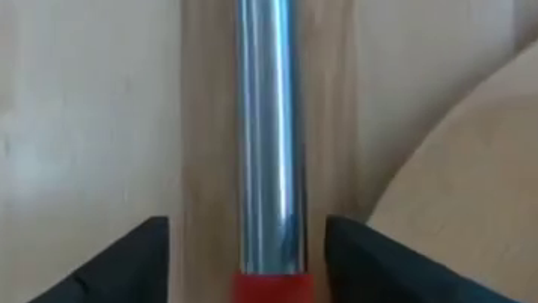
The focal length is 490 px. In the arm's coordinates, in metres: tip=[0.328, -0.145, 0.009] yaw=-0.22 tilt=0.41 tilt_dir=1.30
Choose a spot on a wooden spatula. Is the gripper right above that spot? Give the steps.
Wooden spatula: pixel (507, 178)
Going straight down, the gripper lands at: (252, 236)
Offset right in the picture ≈ 0.069 m
Offset up in the picture ≈ 0.013 m
Picture right, in the arm's axes = (cos(yaw), sin(yaw)) = (cos(-0.22), sin(-0.22)) = (0.976, -0.218)
Picture up, in the arm's axes = (-sin(yaw), cos(yaw)) = (0.218, 0.976)
Move = offset right * picture right + offset up * picture up = 0.069 * (0.976, -0.218) + 0.013 * (0.218, 0.976) = (0.070, -0.002) m
New position = tip + move = (0.328, -0.145) + (0.070, -0.002) = (0.398, -0.147) m
Distance to move = sqrt(0.070^2 + (-0.002)^2) = 0.070 m
Lined up (within 0.02 m)? 0.070 >= 0.02, so no
